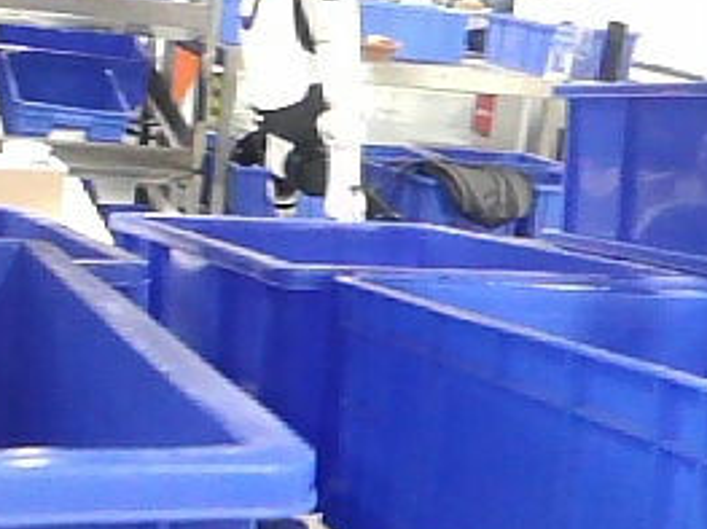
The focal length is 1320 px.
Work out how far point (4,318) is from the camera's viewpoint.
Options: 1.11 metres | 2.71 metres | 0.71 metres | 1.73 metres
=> 0.71 metres
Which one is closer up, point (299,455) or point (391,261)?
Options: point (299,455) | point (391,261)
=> point (299,455)
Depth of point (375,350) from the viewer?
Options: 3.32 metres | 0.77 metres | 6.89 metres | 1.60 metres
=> 0.77 metres
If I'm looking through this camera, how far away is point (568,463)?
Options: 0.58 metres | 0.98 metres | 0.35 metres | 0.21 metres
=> 0.58 metres
